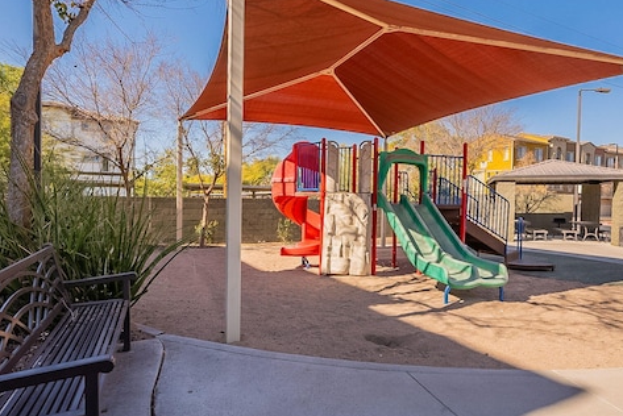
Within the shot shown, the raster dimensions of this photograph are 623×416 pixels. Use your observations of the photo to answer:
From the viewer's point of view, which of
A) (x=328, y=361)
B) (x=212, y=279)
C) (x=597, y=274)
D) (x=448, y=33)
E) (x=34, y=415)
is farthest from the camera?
(x=597, y=274)

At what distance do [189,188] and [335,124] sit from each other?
17.4 ft

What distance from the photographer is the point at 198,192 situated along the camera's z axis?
47.0ft

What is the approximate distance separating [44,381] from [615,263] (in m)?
12.4

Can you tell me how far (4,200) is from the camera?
13.8 ft

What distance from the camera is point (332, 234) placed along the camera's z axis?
8635 millimetres

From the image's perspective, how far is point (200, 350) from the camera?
11.9 feet

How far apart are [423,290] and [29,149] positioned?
577 cm

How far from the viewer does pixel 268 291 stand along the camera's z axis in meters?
6.81

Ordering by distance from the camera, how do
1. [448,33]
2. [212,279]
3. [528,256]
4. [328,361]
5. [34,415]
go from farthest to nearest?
[528,256]
[212,279]
[448,33]
[328,361]
[34,415]

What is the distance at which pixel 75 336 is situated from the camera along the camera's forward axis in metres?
2.59

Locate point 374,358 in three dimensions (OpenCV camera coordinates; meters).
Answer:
(0.56, 1.34, 3.89)

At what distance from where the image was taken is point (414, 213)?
8.08 meters

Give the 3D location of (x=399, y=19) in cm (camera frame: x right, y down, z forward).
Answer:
(99, -211, 492)

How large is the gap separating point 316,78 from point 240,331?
6396 millimetres

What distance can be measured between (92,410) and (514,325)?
4.70 metres

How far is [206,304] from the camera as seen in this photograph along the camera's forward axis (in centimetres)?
563

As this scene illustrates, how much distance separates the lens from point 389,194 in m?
10.6

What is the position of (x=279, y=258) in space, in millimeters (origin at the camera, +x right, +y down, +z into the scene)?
(-763, 1236, 10674)

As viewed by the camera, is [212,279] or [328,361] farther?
[212,279]

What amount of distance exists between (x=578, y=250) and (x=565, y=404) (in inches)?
494

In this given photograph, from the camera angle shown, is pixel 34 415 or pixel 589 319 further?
pixel 589 319
